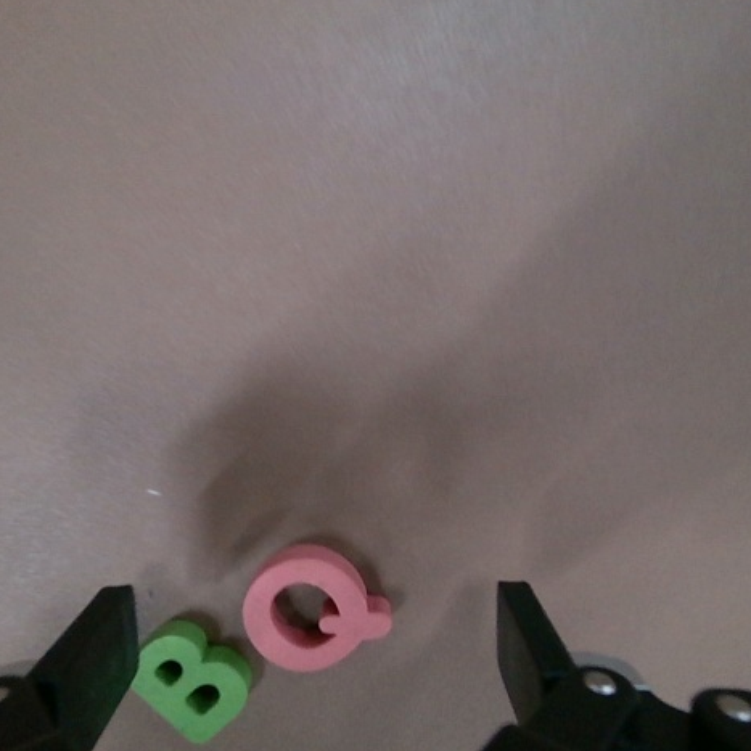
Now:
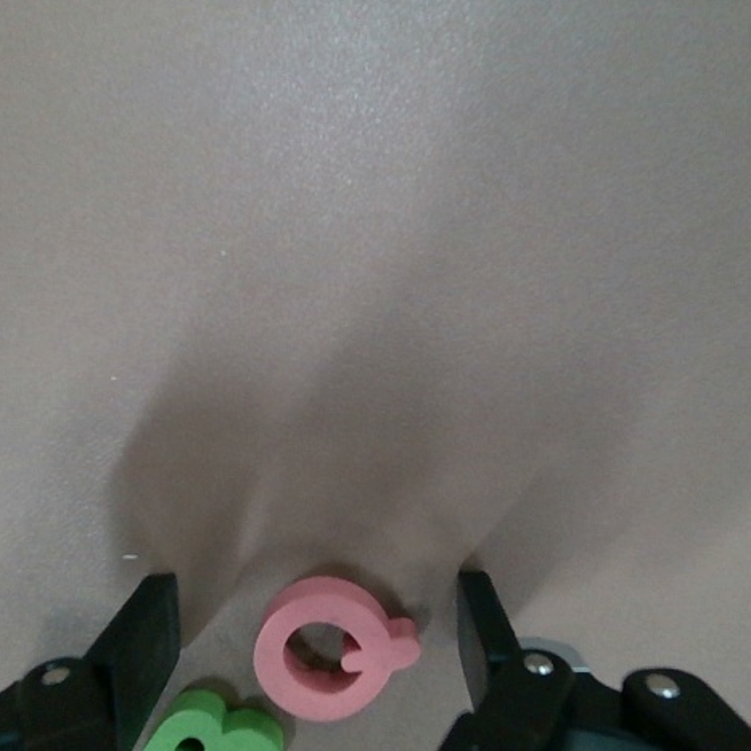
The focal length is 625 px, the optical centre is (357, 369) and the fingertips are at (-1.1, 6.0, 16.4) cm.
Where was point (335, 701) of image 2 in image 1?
[306, 656]
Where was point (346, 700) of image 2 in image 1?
[316, 656]
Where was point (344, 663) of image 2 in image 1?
[322, 624]
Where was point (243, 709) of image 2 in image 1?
[222, 647]
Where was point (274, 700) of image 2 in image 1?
[253, 643]
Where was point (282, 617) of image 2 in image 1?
[274, 574]
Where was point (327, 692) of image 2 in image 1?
[300, 646]
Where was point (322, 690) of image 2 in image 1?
[296, 644]
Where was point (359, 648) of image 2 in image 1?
[337, 614]
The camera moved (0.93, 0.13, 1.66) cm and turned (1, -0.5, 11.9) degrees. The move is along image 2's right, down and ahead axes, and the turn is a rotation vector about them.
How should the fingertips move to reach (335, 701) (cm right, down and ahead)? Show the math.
Same point in image 1: (306, 656)
Lens distortion: small
With the camera's turn undone = (306, 656) rotated by (-1, 0.5, -11.9) degrees = (373, 673)
Disparity in x = 373 − 335 = 38 px
Pixels from centre = 373 − 357 = 16 px
Depth = (focal length × move right − pixels from centre × move ahead) / disparity = (625 × 0.93 − 16 × 1.66) / 38 = (581.25 − 26.56) / 38 = 554.69 / 38 = 14.6 cm
Right of the camera = (x − centre x) × depth / focal length = (335 − 357) × 14.6 / 625 = -0.5 cm
Down from the camera = (y − centre y) × depth / focal length = (701 − 369) × 14.6 / 625 = 7.8 cm
From the fingertips = (right, down, depth) − fingertips = (-0.5, 7.8, 14.6) − (-1.1, 6.0, 16.4) = (0.6, 1.8, -1.8) cm
Between the fingers? maybe
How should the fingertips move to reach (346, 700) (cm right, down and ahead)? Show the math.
Same point in image 1: (316, 656)
Lens distortion: small
With the camera's turn undone = (316, 656) rotated by (-1, 0.5, -11.9) degrees = (383, 671)
Disparity in x = 383 − 346 = 37 px
Pixels from centre = 383 − 357 = 26 px
Depth = (focal length × move right − pixels from centre × move ahead) / disparity = (625 × 0.93 − 26 × 1.66) / 37 = (581.25 − 43.16) / 37 = 538.09 / 37 = 14.5 cm
Right of the camera = (x − centre x) × depth / focal length = (346 − 357) × 14.5 / 625 = -0.3 cm
Down from the camera = (y − centre y) × depth / focal length = (700 − 369) × 14.5 / 625 = 7.7 cm
From the fingertips = (right, down, depth) − fingertips = (-0.3, 7.7, 14.5) − (-1.1, 6.0, 16.4) = (0.8, 1.7, -1.9) cm
Between the fingers? maybe
